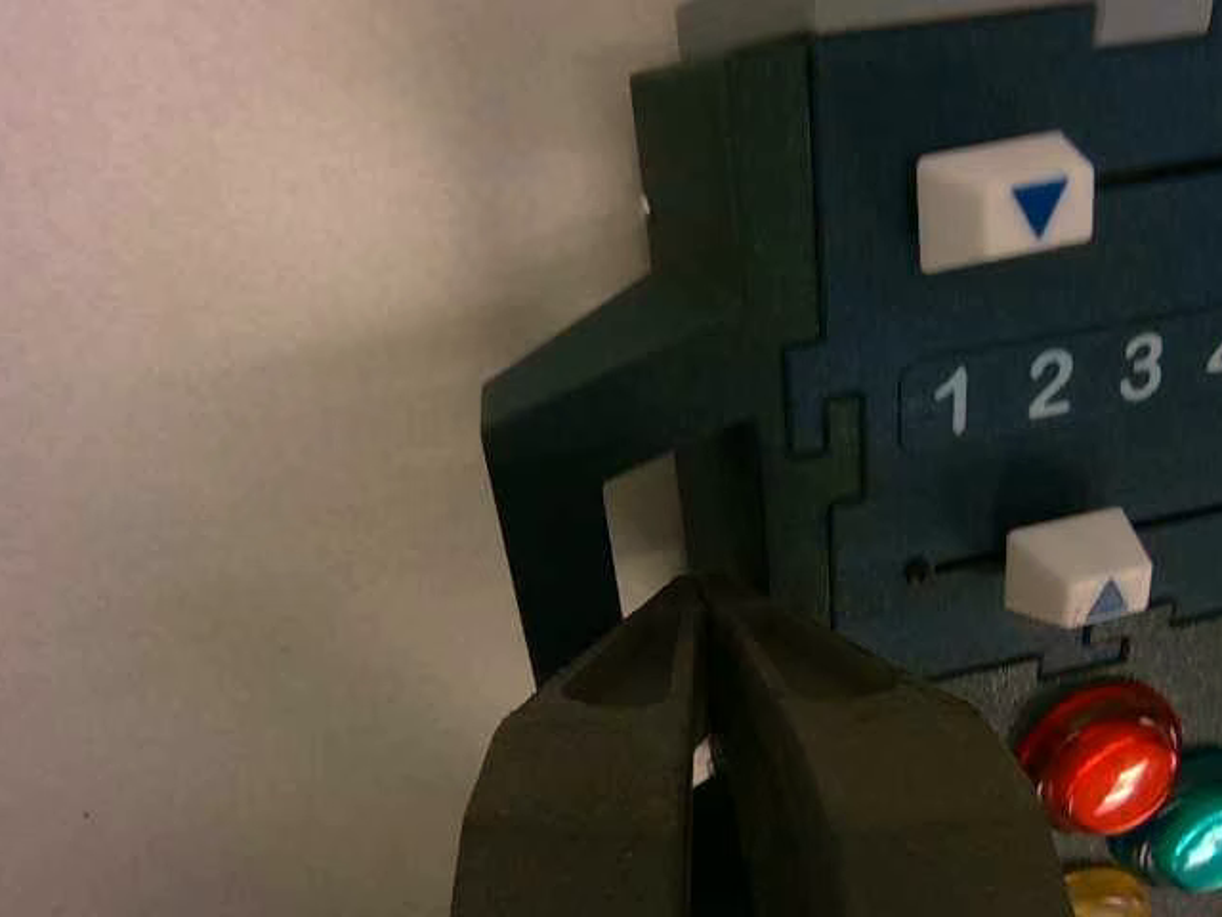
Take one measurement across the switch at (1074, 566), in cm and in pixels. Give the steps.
True span ≈ 1.6 cm
Opposite edges: (1064, 518), (1087, 622)
Span in pixels = √((1087 − 1064)² + (622 − 518)²) = 107 px
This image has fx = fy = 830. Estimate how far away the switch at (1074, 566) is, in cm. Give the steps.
Depth = focal length × true span ÷ span in pixels = 830 × 1.6 ÷ 107 = 12.4 cm
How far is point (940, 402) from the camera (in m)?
0.112
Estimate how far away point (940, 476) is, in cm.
11.9
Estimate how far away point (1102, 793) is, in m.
0.147
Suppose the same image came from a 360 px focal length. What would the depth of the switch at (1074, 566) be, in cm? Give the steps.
Depth = focal length × true span ÷ span in pixels = 360 × 1.6 ÷ 107 = 5.4 cm
